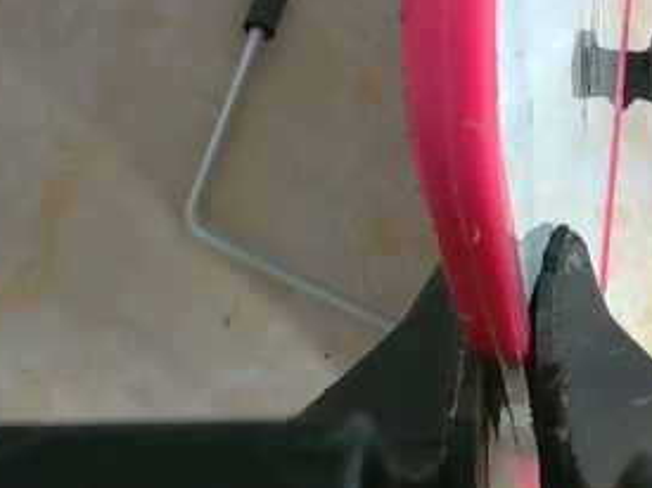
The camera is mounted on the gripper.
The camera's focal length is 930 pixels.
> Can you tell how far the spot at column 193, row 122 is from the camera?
The depth is 26.6 cm.
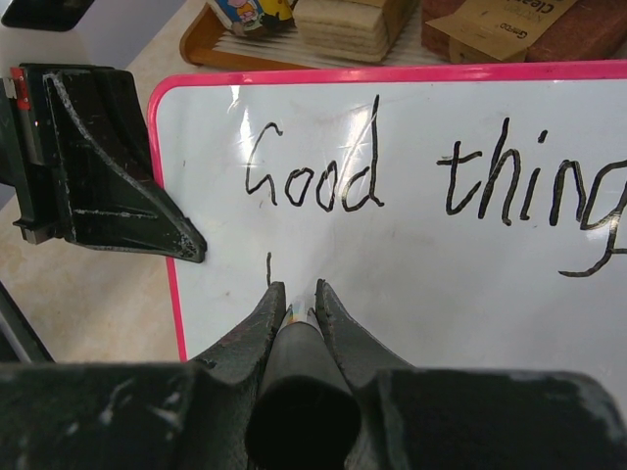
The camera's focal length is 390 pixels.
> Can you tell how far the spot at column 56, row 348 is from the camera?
The depth is 41.7 cm.
